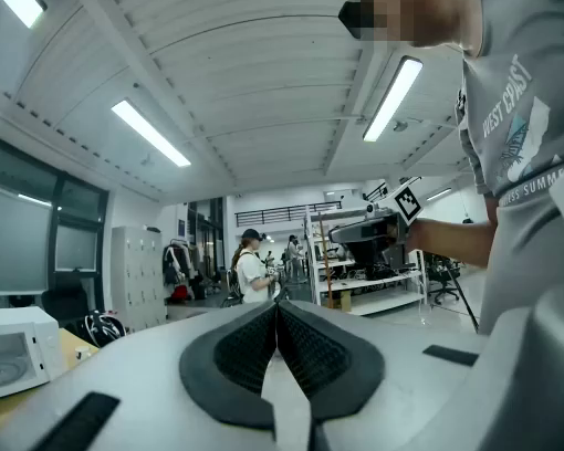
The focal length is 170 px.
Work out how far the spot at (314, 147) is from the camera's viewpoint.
Close to 264.5 cm.

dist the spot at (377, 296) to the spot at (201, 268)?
Just about 429.4 cm.

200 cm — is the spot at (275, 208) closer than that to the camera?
no

